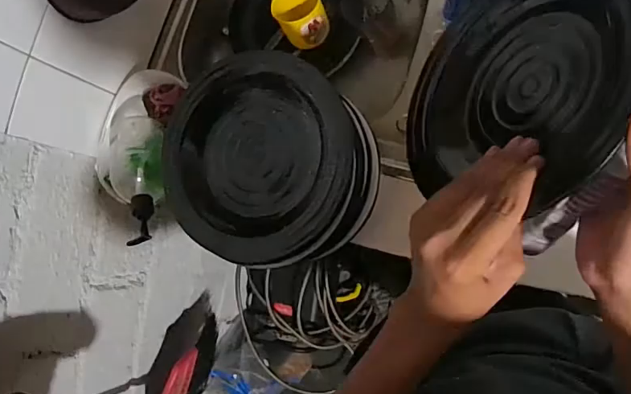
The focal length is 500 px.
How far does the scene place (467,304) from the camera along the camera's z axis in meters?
0.312

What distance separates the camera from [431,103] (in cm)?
39.8

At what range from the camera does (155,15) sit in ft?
2.462

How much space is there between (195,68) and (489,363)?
713 millimetres

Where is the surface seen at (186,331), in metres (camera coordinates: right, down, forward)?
(-0.309, 0.318, 1.109)

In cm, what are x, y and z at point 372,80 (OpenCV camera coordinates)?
(9.6, -19.8, 82.8)

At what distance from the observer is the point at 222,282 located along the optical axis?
1293 millimetres

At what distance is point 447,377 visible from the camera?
44.3cm

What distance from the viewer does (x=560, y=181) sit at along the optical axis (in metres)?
0.316

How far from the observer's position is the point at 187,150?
1.902ft

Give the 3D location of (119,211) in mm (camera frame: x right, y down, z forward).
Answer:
(-350, 37, 836)

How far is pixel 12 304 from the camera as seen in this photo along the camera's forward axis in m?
0.625

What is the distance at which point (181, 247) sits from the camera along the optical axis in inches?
42.47
